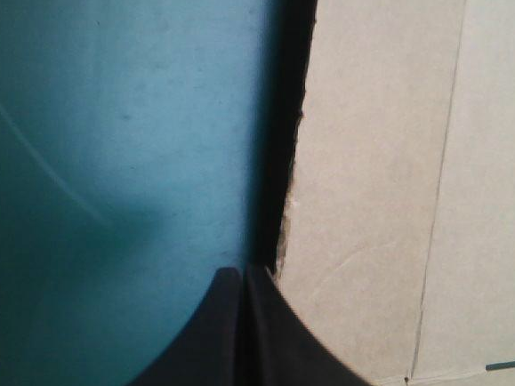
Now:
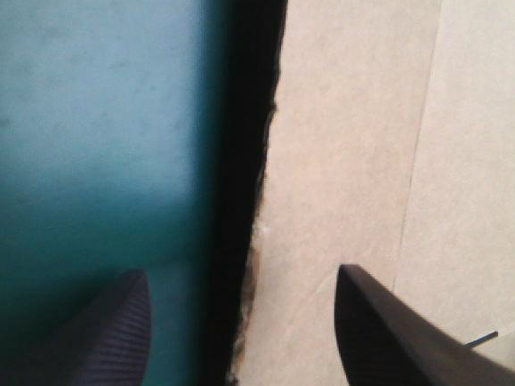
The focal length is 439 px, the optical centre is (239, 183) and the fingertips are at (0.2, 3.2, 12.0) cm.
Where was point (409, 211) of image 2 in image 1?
[438, 219]
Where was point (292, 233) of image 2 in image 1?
[317, 211]
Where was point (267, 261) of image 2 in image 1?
[296, 228]
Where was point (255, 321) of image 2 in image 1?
[287, 274]
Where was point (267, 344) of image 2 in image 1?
[297, 296]
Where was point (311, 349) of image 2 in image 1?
[338, 315]
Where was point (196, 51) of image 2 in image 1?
[251, 79]
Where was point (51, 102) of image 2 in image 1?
[155, 106]
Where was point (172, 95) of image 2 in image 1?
[233, 108]
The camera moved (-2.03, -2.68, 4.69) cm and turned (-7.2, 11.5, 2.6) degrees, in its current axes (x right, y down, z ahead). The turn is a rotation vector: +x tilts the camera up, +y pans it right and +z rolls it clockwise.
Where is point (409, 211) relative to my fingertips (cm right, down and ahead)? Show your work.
In image 1: (438, 219)
Lens distortion: small
Corrected for the turn = (438, 219) rotated by (7.2, -11.5, -2.6) degrees = (339, 156)
Parallax in x = 339 − 409 = -70 px
Pixels from centre = 339 − 239 = 100 px
Depth = (focal length × move right − pixels from centre × move ahead) ÷ parallax = (439 × (-2.03) − 100 × 4.69) ÷ (-70) = (-891.17 − 469) ÷ (-70) = -1360.17 ÷ (-70) = 19.4 cm
Right of the camera = (x − centre x) × depth ÷ focal length = (409 − 239) × 19.4 ÷ 439 = 7.5 cm
Down from the camera = (y − centre y) × depth ÷ focal length = (211 − 183) × 19.4 ÷ 439 = 1.2 cm
Offset = (right, down, depth) − fingertips = (7.5, 1.2, 19.4) − (0.2, 3.2, 12.0) = (7.3, -2.0, 7.4) cm
Between the fingers? no
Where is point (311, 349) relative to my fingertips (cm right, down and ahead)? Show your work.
In image 1: (338, 315)
Lens distortion: small
Corrected for the turn = (338, 315) rotated by (7.2, -11.5, -2.6) degrees = (251, 252)
Parallax in y = 252 − 349 = -97 px
Pixels from centre = 252 − 183 = 69 px
Depth = (focal length × move down − pixels from centre × move ahead) ÷ parallax = (439 × (-2.68) − 69 × 4.69) ÷ (-97) = (-1176.52 − 323.61) ÷ (-97) = -1500.13 ÷ (-97) = 15.5 cm
Right of the camera = (x − centre x) × depth ÷ focal length = (311 − 239) × 15.5 ÷ 439 = 2.5 cm
Down from the camera = (y − centre y) × depth ÷ focal length = (349 − 183) × 15.5 ÷ 439 = 5.9 cm
Offset = (right, down, depth) − fingertips = (2.5, 5.9, 15.5) − (0.2, 3.2, 12.0) = (2.3, 2.7, 3.5) cm
Between the fingers? no
